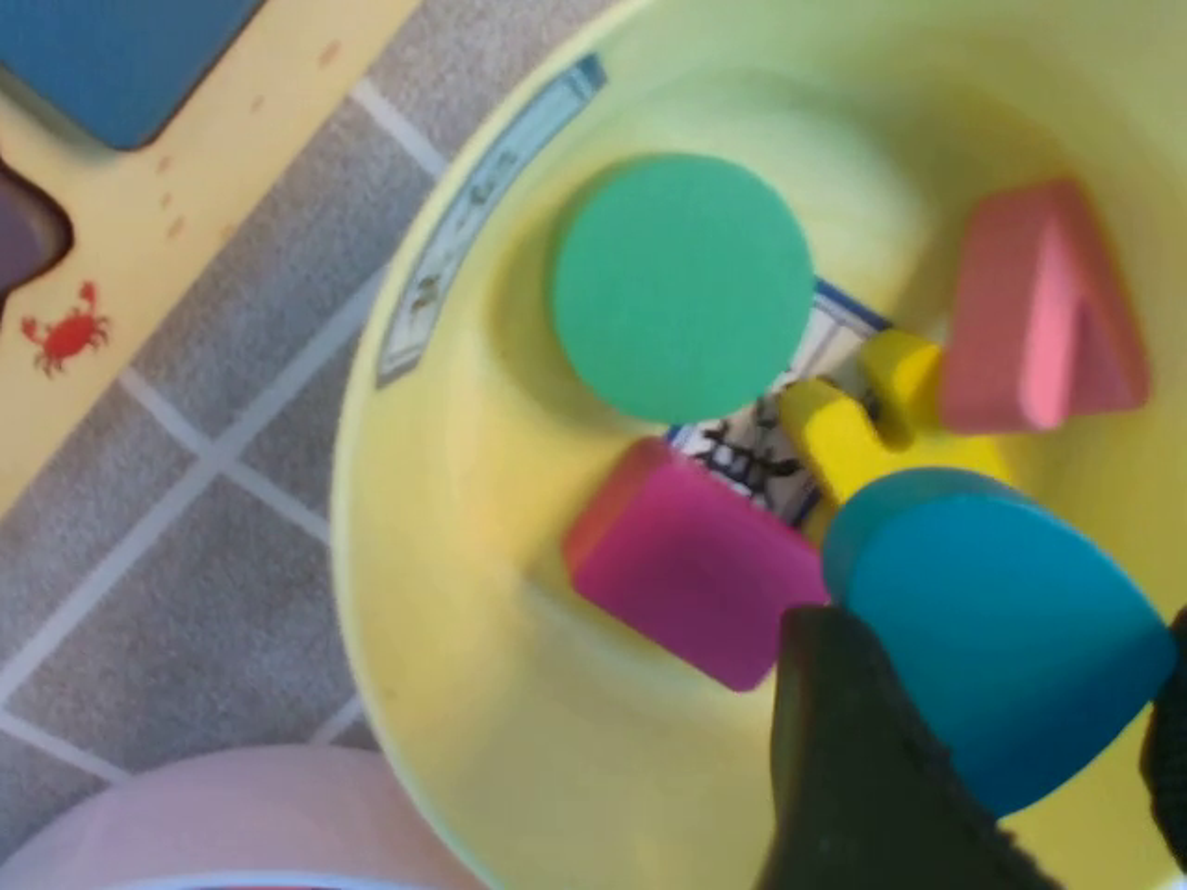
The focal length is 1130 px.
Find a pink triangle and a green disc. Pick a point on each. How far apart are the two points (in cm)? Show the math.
Pink triangle: at (1039, 316), depth ≈ 14.0 cm
Green disc: at (683, 284), depth ≈ 13.9 cm
Gap across the image ≈ 4.4 cm
Depth gap = 14.0 - 13.9 = 0.1 cm
Total distance = √(gap across the image² + depth gap²) = √(4.4² + 0.1²) = 4.4 cm
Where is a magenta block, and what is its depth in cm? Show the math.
Location: (694, 566)
Edges: (648, 636), (743, 497)
Size in the image = √((743 - 648)² + (636 - 497)²) = 168 px
Actual size ≈ 2.3 cm
Distance from the camera = focal length · actual size / size in the image = 1130 · 2.3 / 168 = 15.5 cm
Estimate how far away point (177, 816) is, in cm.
14.0
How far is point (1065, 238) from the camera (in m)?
0.142
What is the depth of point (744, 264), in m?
0.139
